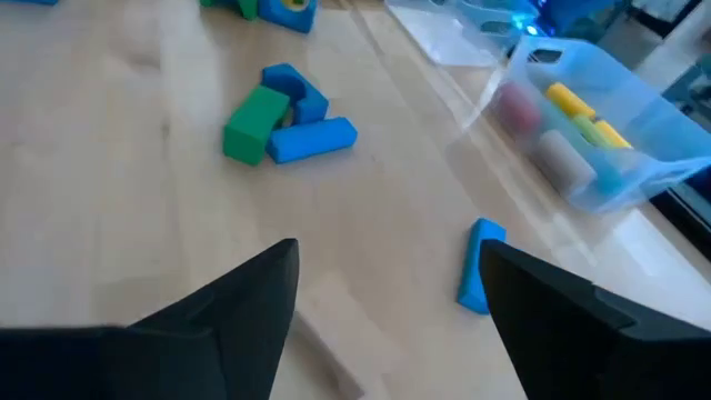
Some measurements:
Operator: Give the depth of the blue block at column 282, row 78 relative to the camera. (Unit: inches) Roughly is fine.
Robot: ~12 inches
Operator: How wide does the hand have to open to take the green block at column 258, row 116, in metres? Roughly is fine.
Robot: ~0.03 metres
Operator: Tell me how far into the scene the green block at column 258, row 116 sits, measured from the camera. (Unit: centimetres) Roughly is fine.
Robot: ~27 centimetres
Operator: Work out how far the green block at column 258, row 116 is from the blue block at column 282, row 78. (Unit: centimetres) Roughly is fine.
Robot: ~6 centimetres
